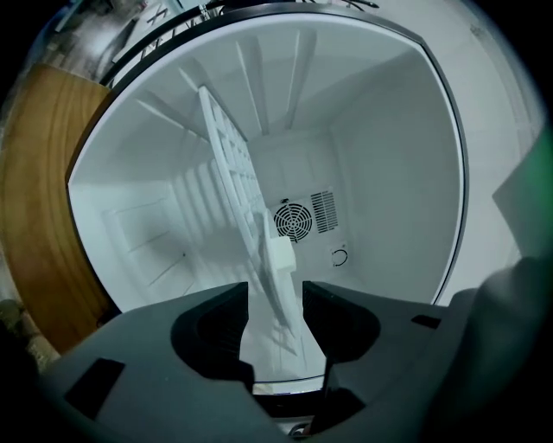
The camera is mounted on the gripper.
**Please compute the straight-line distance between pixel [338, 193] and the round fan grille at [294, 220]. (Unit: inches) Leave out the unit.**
4.6

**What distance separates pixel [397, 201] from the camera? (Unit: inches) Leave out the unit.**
5.9

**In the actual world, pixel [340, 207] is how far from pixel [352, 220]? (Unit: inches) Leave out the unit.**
1.7

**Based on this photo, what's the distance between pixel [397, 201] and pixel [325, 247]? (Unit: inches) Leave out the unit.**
7.4

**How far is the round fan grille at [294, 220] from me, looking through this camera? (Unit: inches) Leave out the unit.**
11.4

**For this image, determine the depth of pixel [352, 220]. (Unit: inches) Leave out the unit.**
11.0

